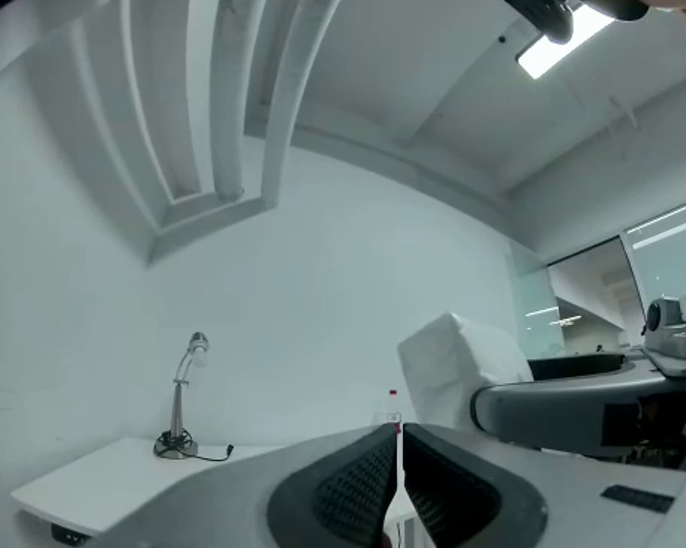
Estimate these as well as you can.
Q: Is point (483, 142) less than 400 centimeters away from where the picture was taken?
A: Yes
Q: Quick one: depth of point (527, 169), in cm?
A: 228.9 centimeters
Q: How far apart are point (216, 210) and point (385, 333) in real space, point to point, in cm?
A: 107.3 centimeters
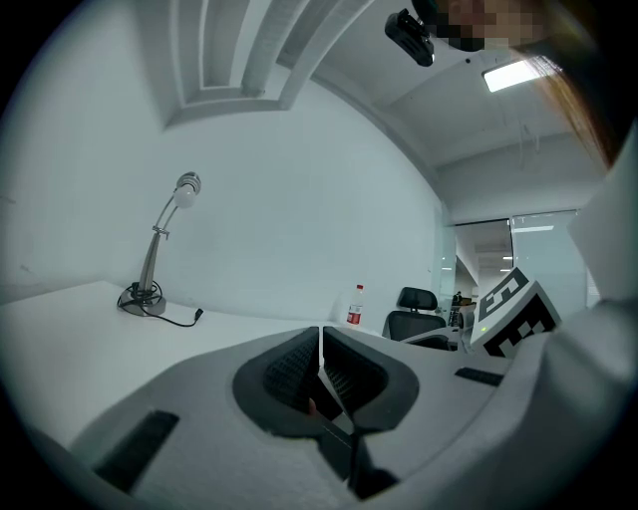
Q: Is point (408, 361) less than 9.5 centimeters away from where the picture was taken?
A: Yes
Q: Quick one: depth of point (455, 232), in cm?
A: 194.5 centimeters
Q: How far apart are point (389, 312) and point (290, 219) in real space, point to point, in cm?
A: 99.1 centimeters
